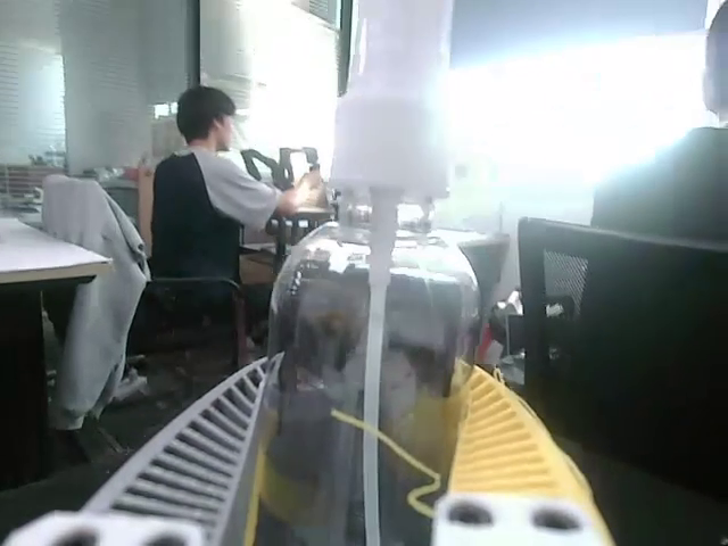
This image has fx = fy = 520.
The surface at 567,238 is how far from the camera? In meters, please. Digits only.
0.63
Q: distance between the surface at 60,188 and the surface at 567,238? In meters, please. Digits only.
1.37
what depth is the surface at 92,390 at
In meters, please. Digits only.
1.43
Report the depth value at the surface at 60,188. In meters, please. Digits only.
1.46
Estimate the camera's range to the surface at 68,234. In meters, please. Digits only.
1.43
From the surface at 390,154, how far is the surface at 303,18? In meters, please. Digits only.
3.45
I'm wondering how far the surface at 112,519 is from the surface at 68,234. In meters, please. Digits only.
1.55
